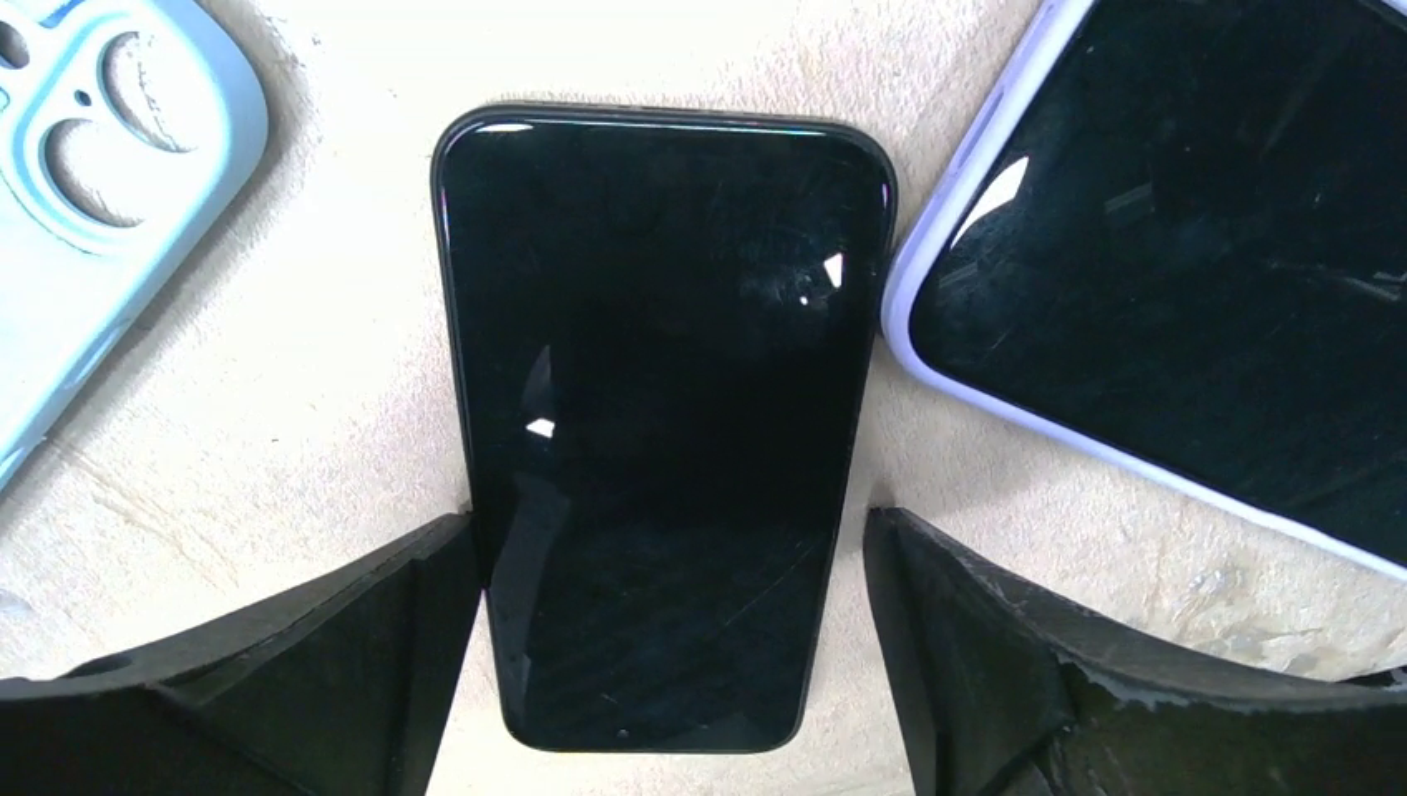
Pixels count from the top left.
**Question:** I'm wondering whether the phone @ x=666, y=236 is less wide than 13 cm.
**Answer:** yes

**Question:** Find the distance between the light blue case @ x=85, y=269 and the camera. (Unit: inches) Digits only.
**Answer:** 4.6

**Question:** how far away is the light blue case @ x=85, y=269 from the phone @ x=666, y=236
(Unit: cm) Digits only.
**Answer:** 9.6

